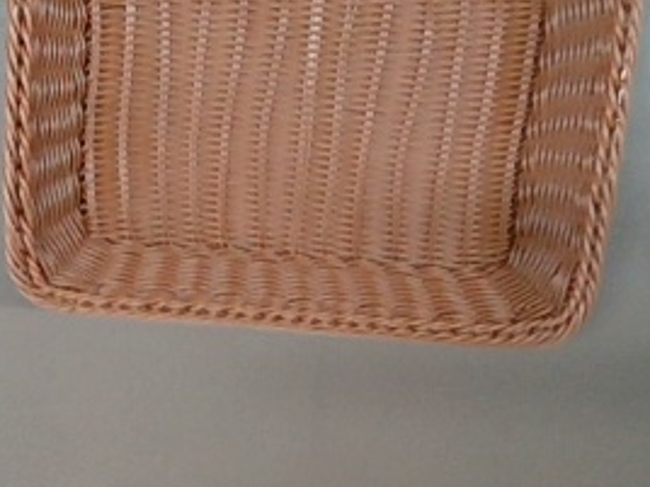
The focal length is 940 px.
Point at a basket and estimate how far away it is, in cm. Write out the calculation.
Position in the image: (311, 105)
Edges: (7, 78), (621, 128)
Size in pixels = √((621 − 7)² + (128 − 78)²) = 616 px
Real size ≈ 34.2 cm
Depth = focal length × real size ÷ size in pixels = 940 × 34.2 ÷ 616 = 52.2 cm
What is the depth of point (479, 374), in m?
0.624
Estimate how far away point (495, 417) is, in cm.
63.2
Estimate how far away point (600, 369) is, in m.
0.625
